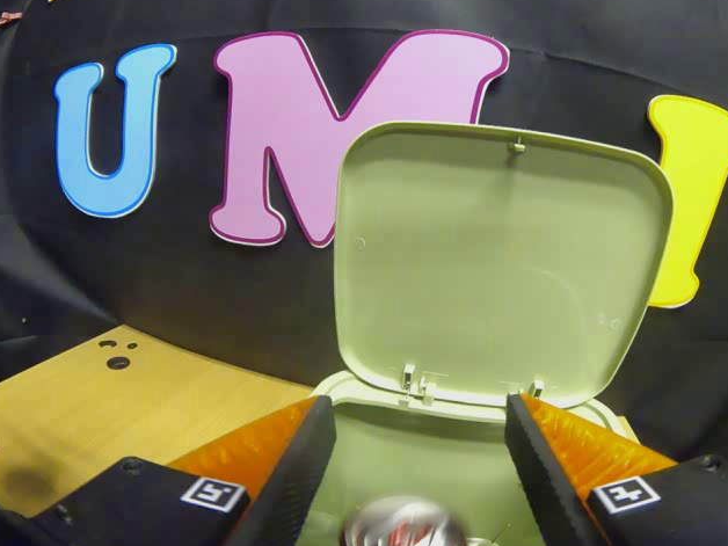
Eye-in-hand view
[INFO] point (201, 324) depth: 24.4 in
[INFO] far object point (237, 91) vs point (380, 372): point (237, 91)
[INFO] nearer item, point (552, 153) vs point (584, 329): point (552, 153)
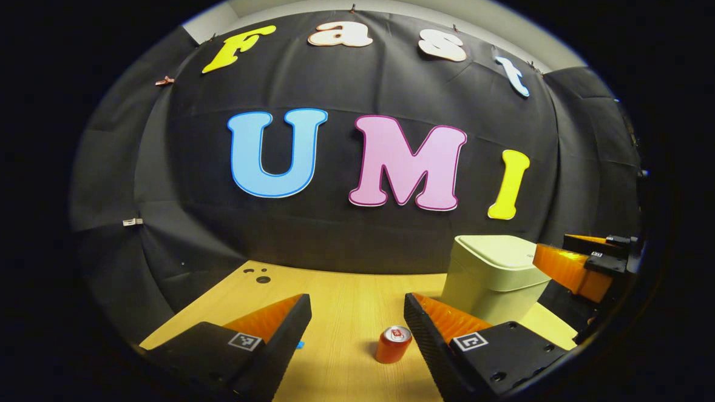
[INFO] point (495, 289) depth: 8.2 in
[INFO] far object point (294, 100) vs point (443, 251): point (443, 251)
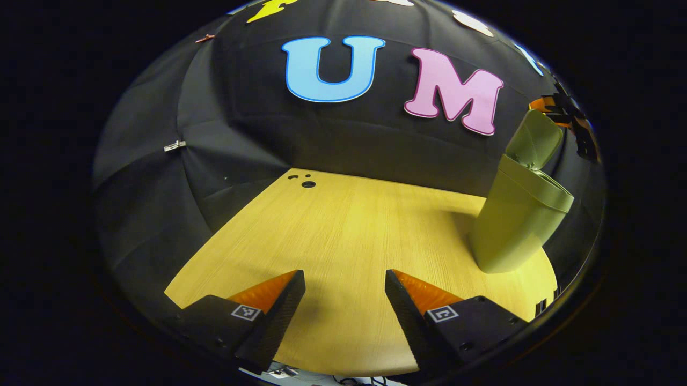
[INFO] point (440, 242) depth: 16.2 in
[INFO] far object point (209, 276) vs point (384, 73): point (384, 73)
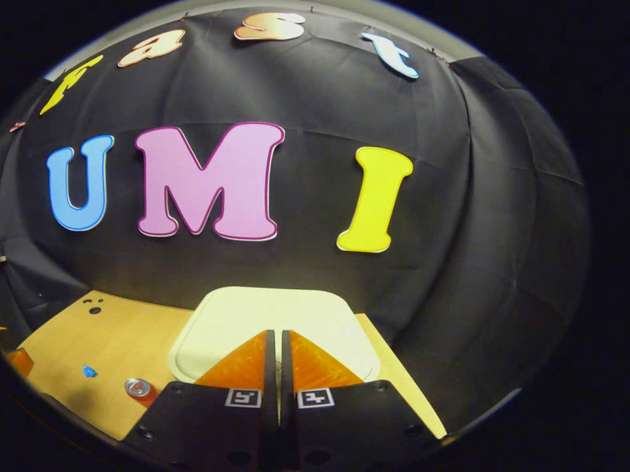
[INFO] point (128, 197) depth: 14.1 in
